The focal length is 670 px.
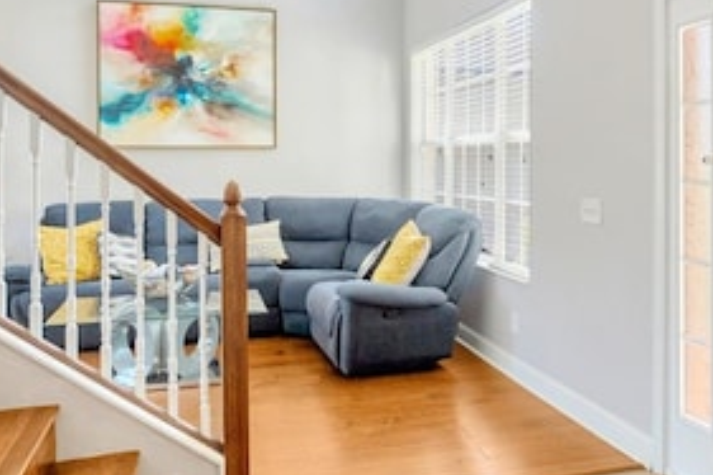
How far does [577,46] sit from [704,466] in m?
1.91

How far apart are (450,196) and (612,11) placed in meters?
2.45

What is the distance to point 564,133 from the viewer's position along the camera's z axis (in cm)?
333

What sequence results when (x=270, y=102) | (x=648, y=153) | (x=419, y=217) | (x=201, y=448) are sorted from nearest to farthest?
(x=201, y=448) < (x=648, y=153) < (x=419, y=217) < (x=270, y=102)

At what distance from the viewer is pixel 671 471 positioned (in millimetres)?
2718

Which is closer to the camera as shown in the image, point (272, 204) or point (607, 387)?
point (607, 387)

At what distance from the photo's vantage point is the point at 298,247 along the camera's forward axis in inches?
217

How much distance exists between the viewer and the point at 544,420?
3360mm

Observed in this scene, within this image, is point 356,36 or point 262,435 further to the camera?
point 356,36

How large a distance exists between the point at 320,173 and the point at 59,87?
7.19ft

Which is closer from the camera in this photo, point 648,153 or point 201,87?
point 648,153

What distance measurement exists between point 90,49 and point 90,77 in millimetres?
222

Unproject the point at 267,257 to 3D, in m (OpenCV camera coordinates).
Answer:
(-0.68, 0.13, 5.25)

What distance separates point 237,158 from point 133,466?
3.73m

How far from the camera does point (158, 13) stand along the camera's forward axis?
17.3 feet

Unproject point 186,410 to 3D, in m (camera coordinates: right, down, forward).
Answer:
(-0.78, 0.78, 3.21)

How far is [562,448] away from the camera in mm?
3042

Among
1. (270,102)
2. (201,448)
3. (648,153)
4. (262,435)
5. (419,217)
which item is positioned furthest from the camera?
(270,102)

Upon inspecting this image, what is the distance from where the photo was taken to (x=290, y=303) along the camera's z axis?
4.83 metres

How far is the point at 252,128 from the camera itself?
5562 mm

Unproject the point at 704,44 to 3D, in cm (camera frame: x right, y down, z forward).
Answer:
(132, -74, 241)

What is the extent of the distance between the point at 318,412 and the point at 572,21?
2.35 meters

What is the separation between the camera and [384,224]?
5211 mm
